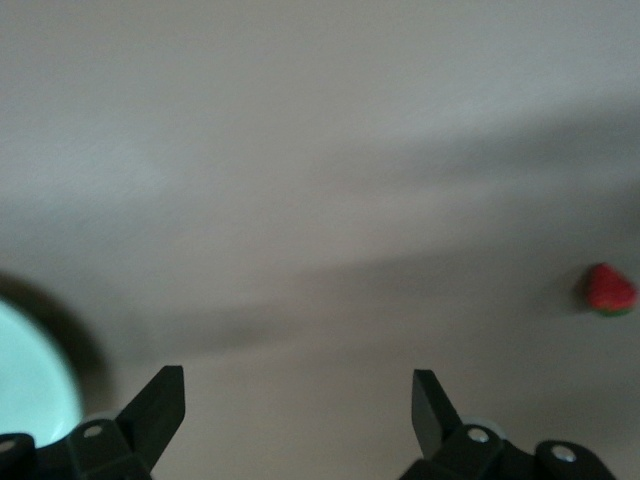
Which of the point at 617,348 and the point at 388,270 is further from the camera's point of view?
the point at 617,348

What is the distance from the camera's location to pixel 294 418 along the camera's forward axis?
0.984 ft

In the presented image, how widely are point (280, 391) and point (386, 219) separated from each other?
152 millimetres

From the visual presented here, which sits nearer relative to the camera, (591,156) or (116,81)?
(116,81)

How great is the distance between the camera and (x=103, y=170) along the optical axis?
0.845 ft

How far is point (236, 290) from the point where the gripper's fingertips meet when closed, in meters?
0.129

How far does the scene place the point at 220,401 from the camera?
29.3 centimetres

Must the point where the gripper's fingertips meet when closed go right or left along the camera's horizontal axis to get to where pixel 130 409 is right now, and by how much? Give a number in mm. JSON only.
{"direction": "left", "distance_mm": 48}

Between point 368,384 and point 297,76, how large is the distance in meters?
0.229

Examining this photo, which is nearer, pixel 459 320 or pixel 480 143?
pixel 480 143

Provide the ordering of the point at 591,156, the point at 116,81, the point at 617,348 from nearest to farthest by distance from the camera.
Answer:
the point at 116,81 < the point at 591,156 < the point at 617,348

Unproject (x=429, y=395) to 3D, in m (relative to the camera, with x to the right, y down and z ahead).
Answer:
(0.035, 0.050, 0.128)

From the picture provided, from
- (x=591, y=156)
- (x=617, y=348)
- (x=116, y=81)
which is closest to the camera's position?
(x=116, y=81)

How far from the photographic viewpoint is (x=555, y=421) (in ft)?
1.036

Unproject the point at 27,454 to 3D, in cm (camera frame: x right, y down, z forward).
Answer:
(-7.4, 5.3, 9.7)

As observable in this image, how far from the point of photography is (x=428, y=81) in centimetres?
26.0

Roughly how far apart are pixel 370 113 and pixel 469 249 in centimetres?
12.1

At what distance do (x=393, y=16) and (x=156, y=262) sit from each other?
230 millimetres

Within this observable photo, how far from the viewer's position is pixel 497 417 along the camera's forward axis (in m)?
0.312

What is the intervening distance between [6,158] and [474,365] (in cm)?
36.3

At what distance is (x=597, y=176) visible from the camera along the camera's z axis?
0.280m

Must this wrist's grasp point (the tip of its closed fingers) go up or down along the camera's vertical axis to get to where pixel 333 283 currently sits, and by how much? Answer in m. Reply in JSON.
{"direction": "up", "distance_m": 0.034}

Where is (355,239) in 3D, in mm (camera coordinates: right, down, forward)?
(23, -3, 277)

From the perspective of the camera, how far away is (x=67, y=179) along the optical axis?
0.844ft

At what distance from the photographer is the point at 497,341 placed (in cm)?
29.9

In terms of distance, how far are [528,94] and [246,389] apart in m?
0.294

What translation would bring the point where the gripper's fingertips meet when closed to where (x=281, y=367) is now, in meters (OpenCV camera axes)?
(-0.021, 0.031, 0.127)
